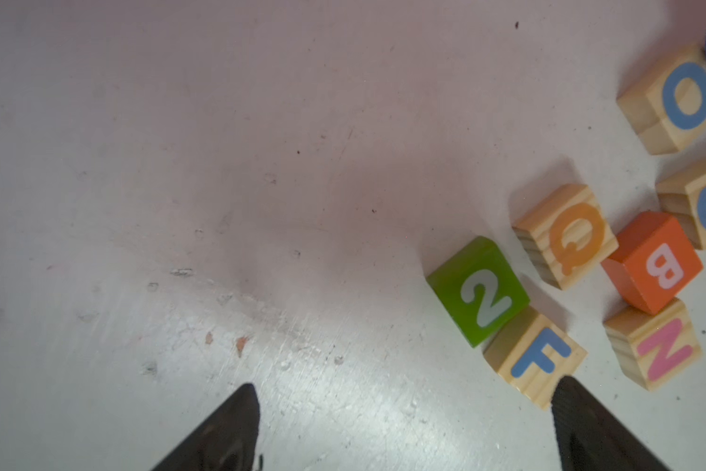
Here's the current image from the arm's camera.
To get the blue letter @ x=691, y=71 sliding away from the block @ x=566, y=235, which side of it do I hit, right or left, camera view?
Left
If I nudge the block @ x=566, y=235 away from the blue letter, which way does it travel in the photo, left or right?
Left
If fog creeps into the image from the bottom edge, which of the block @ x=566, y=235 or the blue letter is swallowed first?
The block
